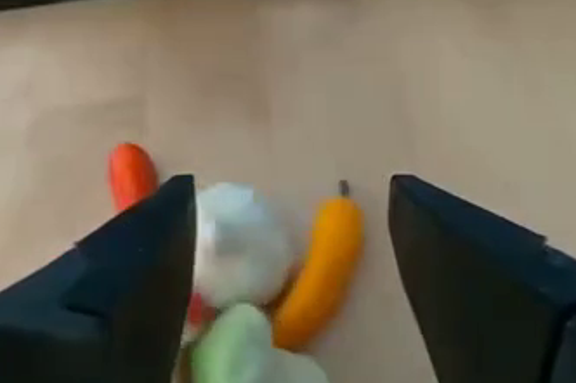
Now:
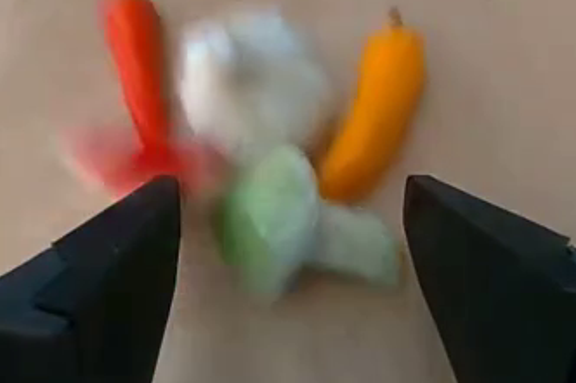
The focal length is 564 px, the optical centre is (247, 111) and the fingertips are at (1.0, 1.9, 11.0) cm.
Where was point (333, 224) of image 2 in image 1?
[283, 367]
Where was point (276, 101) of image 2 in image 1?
[244, 264]
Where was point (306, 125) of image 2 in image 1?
[266, 284]
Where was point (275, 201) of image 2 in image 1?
[240, 351]
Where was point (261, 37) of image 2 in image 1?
[236, 211]
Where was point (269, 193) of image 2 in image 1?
[230, 345]
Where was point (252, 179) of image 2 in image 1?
[217, 333]
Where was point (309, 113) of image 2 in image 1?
[269, 273]
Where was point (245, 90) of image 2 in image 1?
[222, 257]
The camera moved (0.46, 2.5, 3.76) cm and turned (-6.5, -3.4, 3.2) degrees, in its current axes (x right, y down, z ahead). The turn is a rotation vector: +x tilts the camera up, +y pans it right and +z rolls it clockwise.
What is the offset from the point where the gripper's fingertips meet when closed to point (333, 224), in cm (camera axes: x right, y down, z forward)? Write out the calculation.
Match in image 1: (283, 367)
Lens distortion: small
Corrected for the turn = (283, 367) rotated by (6.5, 3.4, -3.2) degrees = (327, 291)
Disparity in y = 291 - 224 = 67 px
Pixels from centre = 291 - 111 = 180 px
Depth = (focal length * move down - pixels from centre * move ahead) / disparity = (564 * 2.5 - 180 * 3.76) / 67 = (1410 - 676.8) / 67 = 733.2 / 67 = 10.9 cm
Right of the camera = (x - centre x) * depth / focal length = (333 - 247) * 10.9 / 564 = 1.7 cm
Down from the camera = (y - centre y) * depth / focal length = (224 - 111) * 10.9 / 564 = 2.2 cm
Offset = (right, down, depth) - fingertips = (1.7, 2.2, 10.9) - (1.0, 1.9, 11.0) = (0.7, 0.3, -0.1) cm
Between the fingers? yes
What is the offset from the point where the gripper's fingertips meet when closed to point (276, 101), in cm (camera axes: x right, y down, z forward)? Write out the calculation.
Match in image 1: (244, 264)
Lens distortion: small
Corrected for the turn = (244, 264) rotated by (6.5, 3.4, -3.2) degrees = (284, 196)
Disparity in y = 196 - 101 = 95 px
Pixels from centre = 196 - 111 = 85 px
Depth = (focal length * move down - pixels from centre * move ahead) / disparity = (564 * 2.5 - 85 * 3.76) / 95 = (1410 - 319.6) / 95 = 1090.4 / 95 = 11.5 cm
Right of the camera = (x - centre x) * depth / focal length = (276 - 247) * 11.5 / 564 = 0.6 cm
Down from the camera = (y - centre y) * depth / focal length = (101 - 111) * 11.5 / 564 = -0.2 cm
Offset = (right, down, depth) - fingertips = (0.6, -0.2, 11.5) - (1.0, 1.9, 11.0) = (-0.4, -2.1, 0.5) cm
Between the fingers? no
